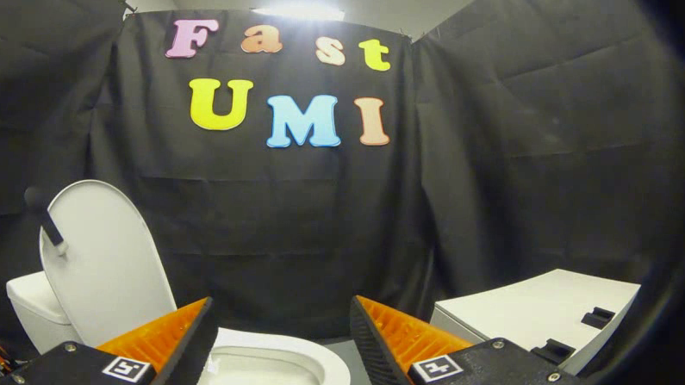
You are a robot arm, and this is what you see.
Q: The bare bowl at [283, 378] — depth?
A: about 17.7 in
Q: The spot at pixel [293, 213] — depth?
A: about 49.2 in
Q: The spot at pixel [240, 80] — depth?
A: about 47.8 in
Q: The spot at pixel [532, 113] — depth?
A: about 36.4 in
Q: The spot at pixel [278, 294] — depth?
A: about 47.5 in
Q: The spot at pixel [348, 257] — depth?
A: about 52.7 in
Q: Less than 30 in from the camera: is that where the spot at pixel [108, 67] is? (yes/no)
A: no
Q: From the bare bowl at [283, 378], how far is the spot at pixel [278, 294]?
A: about 31.0 in
